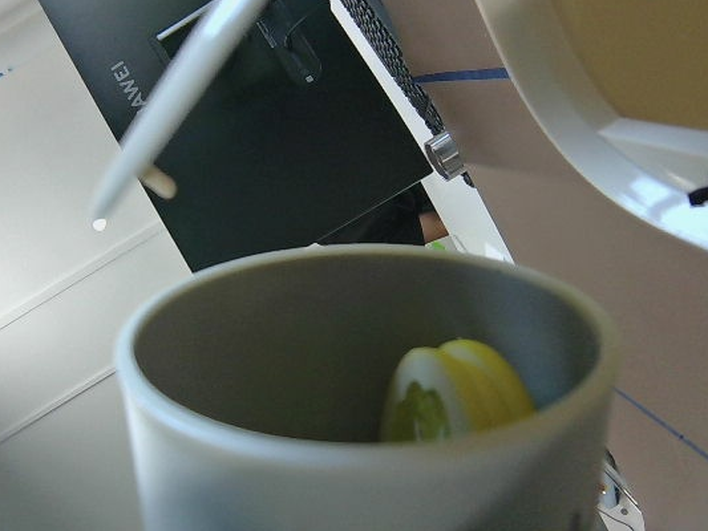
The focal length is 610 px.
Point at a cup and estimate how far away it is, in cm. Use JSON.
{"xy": [279, 477], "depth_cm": 7.8}
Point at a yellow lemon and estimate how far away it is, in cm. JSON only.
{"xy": [458, 388], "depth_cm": 11.5}
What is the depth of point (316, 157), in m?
0.762
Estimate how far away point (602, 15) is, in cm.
17.0
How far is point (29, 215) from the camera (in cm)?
256.7
